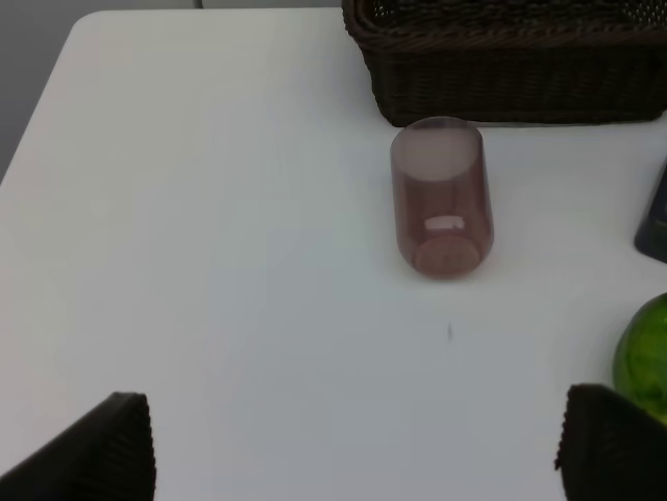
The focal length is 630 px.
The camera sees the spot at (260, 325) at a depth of 41 centimeters.
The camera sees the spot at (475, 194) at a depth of 40 centimeters.
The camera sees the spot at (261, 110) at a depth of 54 centimeters.
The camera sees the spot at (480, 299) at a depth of 41 centimeters.
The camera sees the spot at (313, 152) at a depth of 50 centimeters.
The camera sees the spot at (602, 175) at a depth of 48 centimeters.
